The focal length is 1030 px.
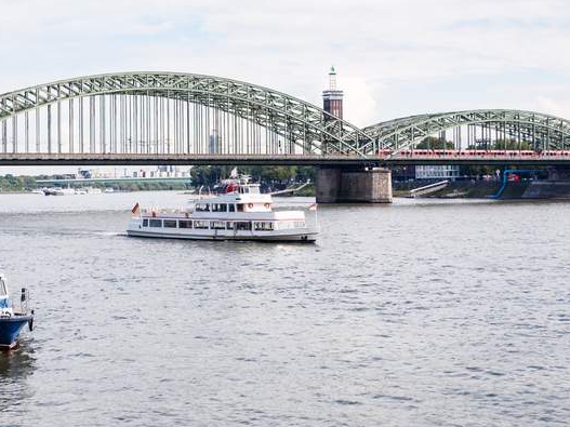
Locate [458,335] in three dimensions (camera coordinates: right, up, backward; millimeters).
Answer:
(7270, -5140, -43644)

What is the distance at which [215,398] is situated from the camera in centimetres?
3308

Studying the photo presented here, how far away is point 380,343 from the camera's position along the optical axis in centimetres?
4198

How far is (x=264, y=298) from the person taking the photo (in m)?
54.9

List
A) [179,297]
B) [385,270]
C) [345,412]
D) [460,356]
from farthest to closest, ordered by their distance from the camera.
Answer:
[385,270], [179,297], [460,356], [345,412]

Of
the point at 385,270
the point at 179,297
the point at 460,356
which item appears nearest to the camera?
the point at 460,356

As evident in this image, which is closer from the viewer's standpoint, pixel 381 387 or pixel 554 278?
pixel 381 387

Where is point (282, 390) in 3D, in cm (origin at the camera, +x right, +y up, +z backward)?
(-7, -588, -3416)

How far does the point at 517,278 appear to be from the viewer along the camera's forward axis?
209ft

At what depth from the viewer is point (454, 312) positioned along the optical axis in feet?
163

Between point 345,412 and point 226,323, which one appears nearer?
point 345,412

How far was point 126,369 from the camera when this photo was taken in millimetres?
37004

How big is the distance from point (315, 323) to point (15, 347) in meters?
13.6

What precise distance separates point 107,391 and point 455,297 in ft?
85.7

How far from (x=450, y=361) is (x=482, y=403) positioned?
592 centimetres

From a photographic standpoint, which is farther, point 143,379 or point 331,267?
point 331,267

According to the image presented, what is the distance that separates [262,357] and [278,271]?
2936cm

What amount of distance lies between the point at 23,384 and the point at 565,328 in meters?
23.6

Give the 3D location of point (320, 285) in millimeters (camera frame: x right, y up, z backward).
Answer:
(2085, -4246, -60446)

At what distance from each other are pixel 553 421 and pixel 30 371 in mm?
17880

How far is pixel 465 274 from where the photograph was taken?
66541 mm

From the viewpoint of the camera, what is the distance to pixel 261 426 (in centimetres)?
3019

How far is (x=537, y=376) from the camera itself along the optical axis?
36137 millimetres
